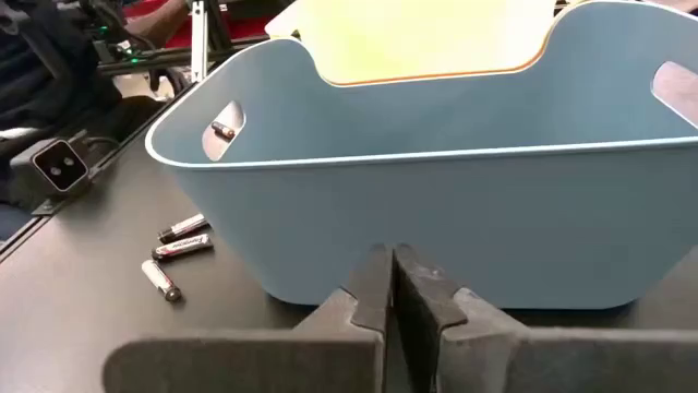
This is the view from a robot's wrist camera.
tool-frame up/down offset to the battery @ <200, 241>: 7.3 cm down
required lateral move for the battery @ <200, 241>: left
